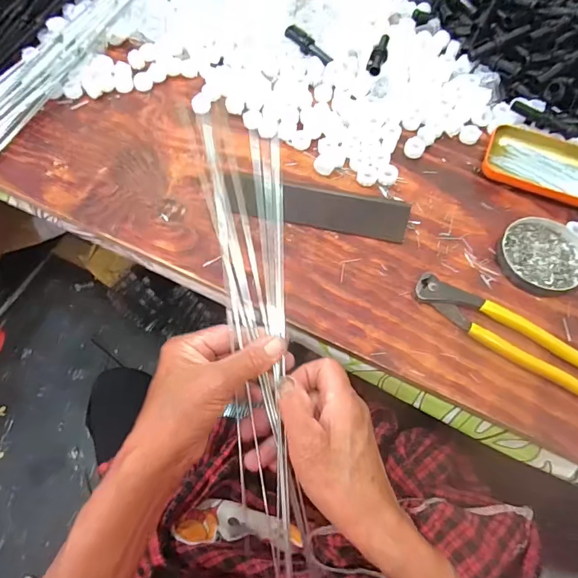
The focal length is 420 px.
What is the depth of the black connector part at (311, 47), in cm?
52.2
